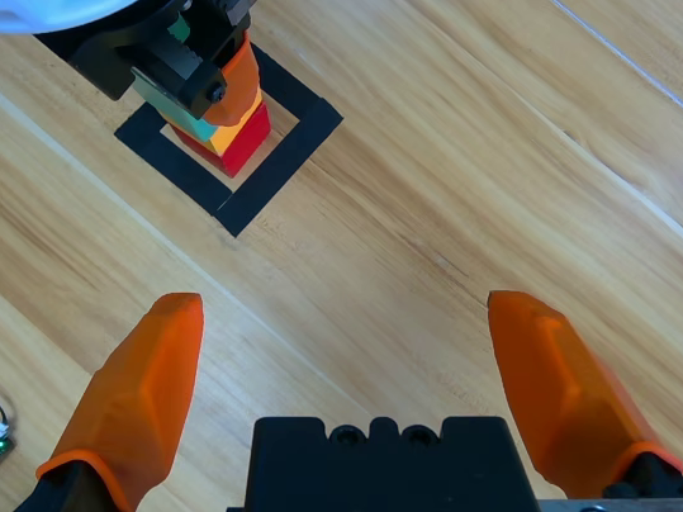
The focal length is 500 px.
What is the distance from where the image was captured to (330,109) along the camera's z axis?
1.054 feet

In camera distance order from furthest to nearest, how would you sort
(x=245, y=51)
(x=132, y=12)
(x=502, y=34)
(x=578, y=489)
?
(x=502, y=34) → (x=245, y=51) → (x=132, y=12) → (x=578, y=489)

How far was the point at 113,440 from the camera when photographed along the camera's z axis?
0.273 feet

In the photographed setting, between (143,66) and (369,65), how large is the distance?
8.14 inches

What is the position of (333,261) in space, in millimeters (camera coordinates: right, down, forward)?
(-5, 4, 308)

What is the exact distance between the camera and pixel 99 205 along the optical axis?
304 mm

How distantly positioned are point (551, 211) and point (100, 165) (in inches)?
11.25

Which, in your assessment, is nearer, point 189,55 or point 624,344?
point 189,55

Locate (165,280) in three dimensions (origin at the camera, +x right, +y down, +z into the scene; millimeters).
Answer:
(-108, 15, 300)

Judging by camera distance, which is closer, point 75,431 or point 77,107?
point 75,431

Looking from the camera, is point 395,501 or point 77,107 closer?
point 395,501

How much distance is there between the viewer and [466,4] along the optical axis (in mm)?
337

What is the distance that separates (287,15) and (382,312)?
20.1 centimetres

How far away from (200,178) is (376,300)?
5.26 inches

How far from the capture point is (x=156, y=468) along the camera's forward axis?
0.310 ft

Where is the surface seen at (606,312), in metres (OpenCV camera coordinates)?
(0.167, 0.036, 0.314)

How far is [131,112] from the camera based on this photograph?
12.33 inches

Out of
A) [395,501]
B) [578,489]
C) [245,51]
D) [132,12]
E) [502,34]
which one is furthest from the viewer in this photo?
[502,34]

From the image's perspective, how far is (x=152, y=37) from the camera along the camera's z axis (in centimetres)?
14.2

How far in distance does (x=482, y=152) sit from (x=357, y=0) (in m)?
0.129

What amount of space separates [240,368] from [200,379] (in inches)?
0.96

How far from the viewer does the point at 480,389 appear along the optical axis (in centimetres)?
30.3

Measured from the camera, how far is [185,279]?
30.1cm
